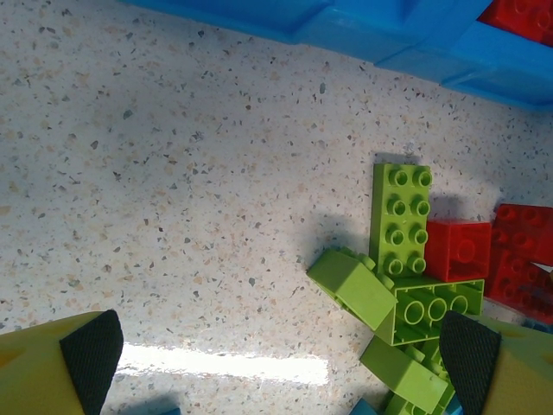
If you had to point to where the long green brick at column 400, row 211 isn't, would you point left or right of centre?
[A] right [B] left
B
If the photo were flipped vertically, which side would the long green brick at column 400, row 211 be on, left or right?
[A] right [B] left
A
